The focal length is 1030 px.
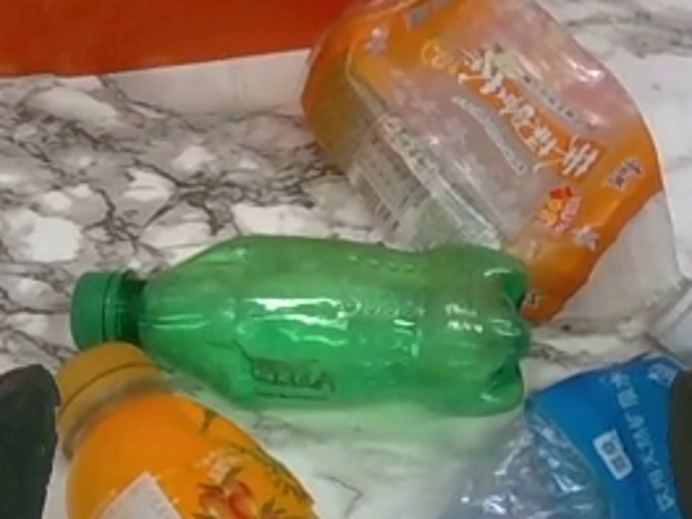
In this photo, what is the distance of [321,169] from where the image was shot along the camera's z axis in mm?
448

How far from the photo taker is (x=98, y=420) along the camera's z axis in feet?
1.064

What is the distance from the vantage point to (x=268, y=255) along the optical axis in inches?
14.04

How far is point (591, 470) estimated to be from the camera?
0.341 meters

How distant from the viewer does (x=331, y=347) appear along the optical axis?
1.129 ft

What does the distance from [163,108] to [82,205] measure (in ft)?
0.199

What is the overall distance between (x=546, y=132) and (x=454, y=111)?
4.4cm

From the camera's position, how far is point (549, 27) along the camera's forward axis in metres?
0.450

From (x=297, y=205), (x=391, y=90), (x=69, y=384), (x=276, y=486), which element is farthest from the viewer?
(x=297, y=205)

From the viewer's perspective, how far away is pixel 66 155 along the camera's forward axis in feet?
1.403

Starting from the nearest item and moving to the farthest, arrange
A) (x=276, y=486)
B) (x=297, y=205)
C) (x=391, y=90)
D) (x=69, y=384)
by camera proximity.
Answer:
(x=276, y=486), (x=69, y=384), (x=391, y=90), (x=297, y=205)

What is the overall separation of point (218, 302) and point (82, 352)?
0.156ft

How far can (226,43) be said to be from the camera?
1.516ft

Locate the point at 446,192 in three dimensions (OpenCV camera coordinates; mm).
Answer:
(39, -26, 394)

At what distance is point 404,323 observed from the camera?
34.4cm

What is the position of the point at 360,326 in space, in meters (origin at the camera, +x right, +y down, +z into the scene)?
(0.005, 0.022, 0.344)

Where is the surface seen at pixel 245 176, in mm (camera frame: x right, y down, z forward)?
(-42, -35, 438)

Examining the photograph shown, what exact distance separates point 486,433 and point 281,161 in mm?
146

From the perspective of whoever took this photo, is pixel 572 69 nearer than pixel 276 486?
No

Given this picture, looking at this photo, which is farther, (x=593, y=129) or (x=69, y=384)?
(x=593, y=129)

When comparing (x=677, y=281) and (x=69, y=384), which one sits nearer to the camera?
(x=69, y=384)

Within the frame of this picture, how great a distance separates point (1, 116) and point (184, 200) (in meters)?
0.084

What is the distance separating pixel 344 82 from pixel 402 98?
23 mm
